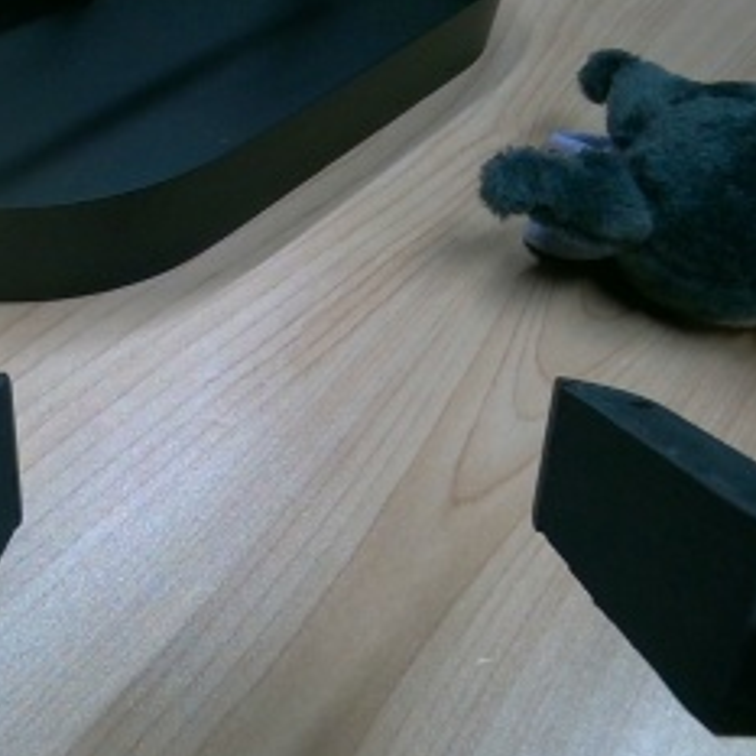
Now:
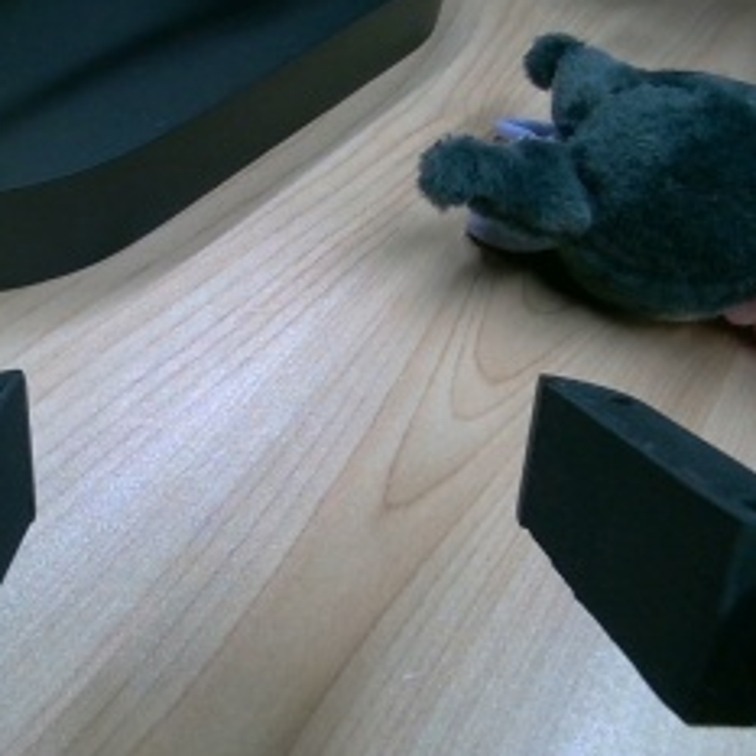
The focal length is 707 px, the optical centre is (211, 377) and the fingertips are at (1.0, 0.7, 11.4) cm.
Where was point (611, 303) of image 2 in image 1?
[671, 309]
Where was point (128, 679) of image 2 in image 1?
[212, 657]
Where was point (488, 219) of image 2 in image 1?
[548, 227]
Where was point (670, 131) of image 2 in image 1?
[730, 140]
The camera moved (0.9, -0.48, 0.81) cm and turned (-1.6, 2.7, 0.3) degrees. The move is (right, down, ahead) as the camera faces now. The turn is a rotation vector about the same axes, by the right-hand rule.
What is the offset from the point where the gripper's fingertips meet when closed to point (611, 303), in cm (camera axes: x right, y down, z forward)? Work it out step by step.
In image 1: (671, 309)
Lens distortion: small, but the point shifts too little to triangulate reliably
Depth: about 17.9 cm
Right of the camera = (x - centre x) * depth / focal length = (611 - 211) * 17.9 / 707 = 10.1 cm
Down from the camera = (y - centre y) * depth / focal length = (303 - 377) * 17.9 / 707 = -1.9 cm
Offset = (right, down, depth) - fingertips = (10.1, -1.9, 17.9) - (1.0, 0.7, 11.4) = (9.1, -2.6, 6.5) cm
Between the fingers? no
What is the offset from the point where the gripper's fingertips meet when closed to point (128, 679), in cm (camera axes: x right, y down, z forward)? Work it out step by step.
In image 1: (212, 657)
Lens distortion: small
Without the rotation = (212, 657) rotated by (1.6, -2.7, -0.3) degrees = (180, 635)
Shift in x = 180 - 128 = 52 px
Pixels from centre = 180 - 211 = -31 px
Depth = (focal length * move right - pixels from centre * move ahead) / shift = (707 * 0.9 - (-31) * 0.81) / 52 = (636.3 - (-25.11)) / 52 = 661.41 / 52 = 12.7 cm
Right of the camera = (x - centre x) * depth / focal length = (128 - 211) * 12.7 / 707 = -1.5 cm
Down from the camera = (y - centre y) * depth / focal length = (679 - 377) * 12.7 / 707 = 5.4 cm
Offset = (right, down, depth) - fingertips = (-1.5, 5.4, 12.7) - (1.0, 0.7, 11.4) = (-2.5, 4.7, 1.3) cm
Between the fingers? no
